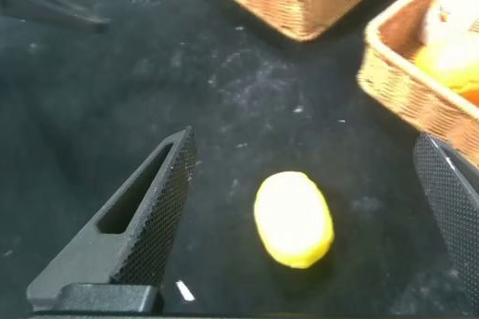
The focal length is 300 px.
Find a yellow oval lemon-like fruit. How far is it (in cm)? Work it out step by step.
Pixel: (291, 211)
Opposite edges: (278, 173), (309, 266)
Size in the image = √((309 − 278)² + (266 − 173)²) = 98 px
True size ≈ 8.2 cm
Distance from the camera = focal length × true size ÷ size in the image = 300 × 8.2 ÷ 98 = 25.1 cm
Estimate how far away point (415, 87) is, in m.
0.275
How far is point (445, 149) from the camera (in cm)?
10.8
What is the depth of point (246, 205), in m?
0.296
